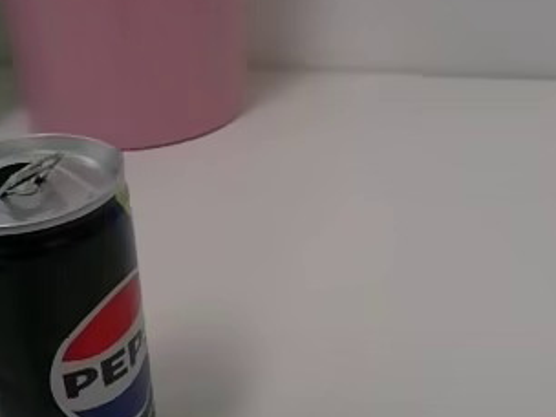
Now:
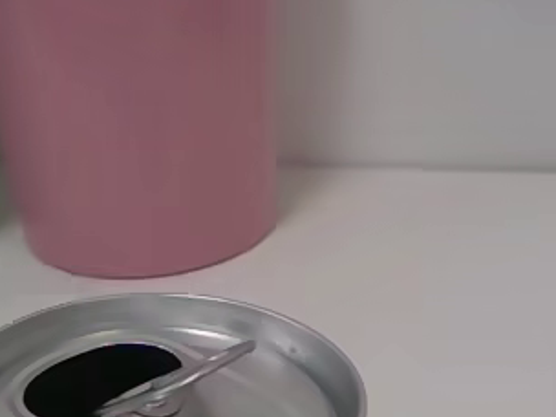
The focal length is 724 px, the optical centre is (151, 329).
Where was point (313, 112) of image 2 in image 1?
[285, 20]
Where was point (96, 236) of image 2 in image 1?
[82, 111]
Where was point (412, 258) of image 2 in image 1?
[348, 139]
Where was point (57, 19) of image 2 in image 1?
out of view
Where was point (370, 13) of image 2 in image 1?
out of view
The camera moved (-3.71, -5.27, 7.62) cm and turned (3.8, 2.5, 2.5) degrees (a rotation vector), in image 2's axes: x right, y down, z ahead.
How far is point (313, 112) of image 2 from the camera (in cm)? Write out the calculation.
In image 1: (285, 20)
Lens distortion: small
With the camera's turn undone = (285, 20) rotated by (-3.8, -2.5, -2.5) degrees = (237, 72)
Shift in x = 237 - 313 = -76 px
Pixels from centre = 237 - 151 = 86 px
Depth = (focal length * move right - pixels from centre * move ahead) / shift = (724 * (-3.71) - 86 * 7.62) / (-76) = (-2686.04 - 655.32) / (-76) = -3341.36 / (-76) = 44.0 cm
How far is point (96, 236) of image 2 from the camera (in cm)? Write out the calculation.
In image 1: (82, 111)
Lens distortion: small
With the camera's turn undone = (82, 111) rotated by (-3.8, -2.5, -2.5) degrees = (43, 165)
Shift in y = 165 - 236 = -71 px
Pixels from centre = 165 - 329 = -164 px
Depth = (focal length * move down - pixels from centre * move ahead) / shift = (724 * (-5.27) - (-164) * 7.62) / (-71) = (-3815.48 - (-1249.68)) / (-71) = -2565.8 / (-71) = 36.1 cm
